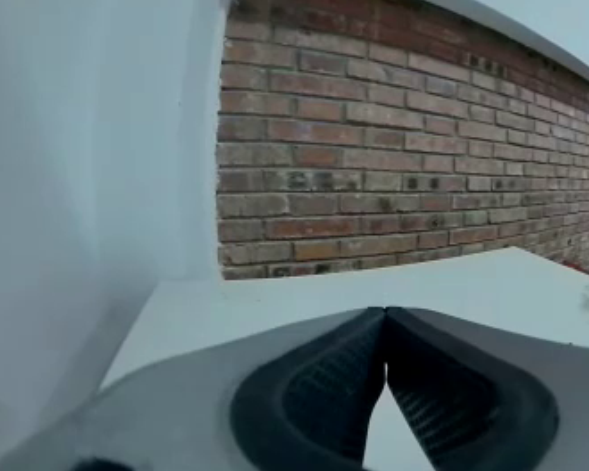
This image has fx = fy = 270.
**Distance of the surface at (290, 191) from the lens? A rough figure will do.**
66 cm

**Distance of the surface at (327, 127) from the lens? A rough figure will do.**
62 cm

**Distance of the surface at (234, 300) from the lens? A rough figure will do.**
42 cm

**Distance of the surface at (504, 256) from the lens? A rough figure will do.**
52 cm

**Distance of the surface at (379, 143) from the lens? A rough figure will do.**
65 cm

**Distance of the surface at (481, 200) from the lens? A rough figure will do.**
74 cm

